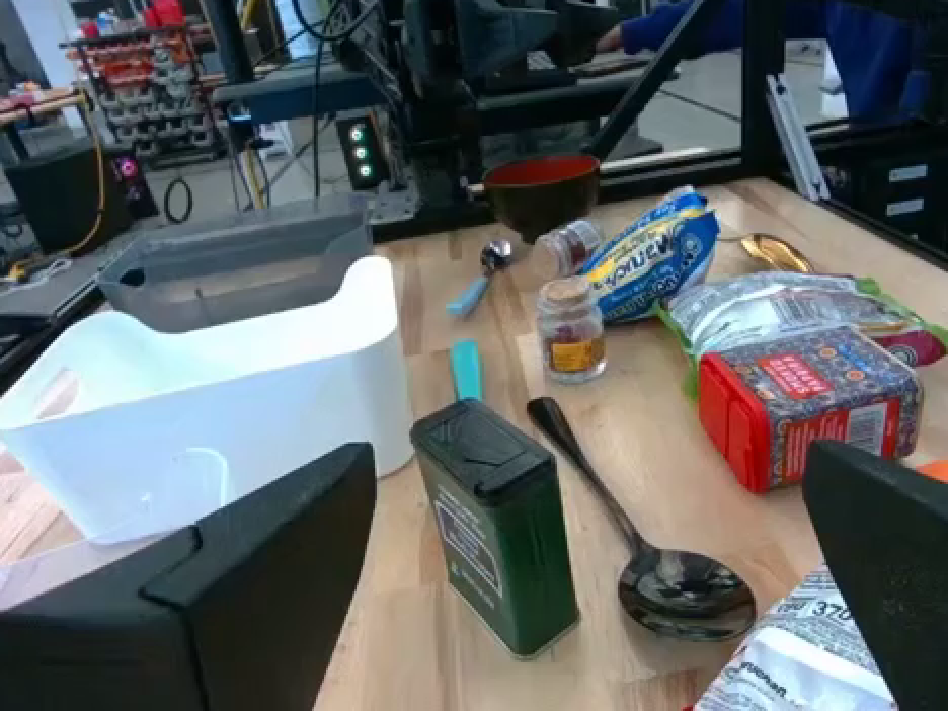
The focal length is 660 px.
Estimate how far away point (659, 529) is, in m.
0.296
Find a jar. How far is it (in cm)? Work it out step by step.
Pixel: (570, 244)
Opposite edges: (531, 268), (600, 234)
Size in the image = sqrt((600 - 531)^2 + (268 - 234)^2) = 77 px
Actual size ≈ 7.1 cm
Distance from the camera = focal length * actual size / size in the image = 660 * 7.1 / 77 = 60.9 cm
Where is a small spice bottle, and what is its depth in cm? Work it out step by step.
Pixel: (570, 319)
Opposite edges: (560, 279), (580, 380)
Size in the image = sqrt((580 - 560)^2 + (380 - 279)^2) = 103 px
Actual size ≈ 6.5 cm
Distance from the camera = focal length * actual size / size in the image = 660 * 6.5 / 103 = 41.7 cm
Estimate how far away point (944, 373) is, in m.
0.369
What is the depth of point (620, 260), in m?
0.455
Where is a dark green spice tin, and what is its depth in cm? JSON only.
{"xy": [489, 466], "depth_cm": 22.2}
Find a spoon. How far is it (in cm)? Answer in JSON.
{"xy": [685, 598], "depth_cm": 24.4}
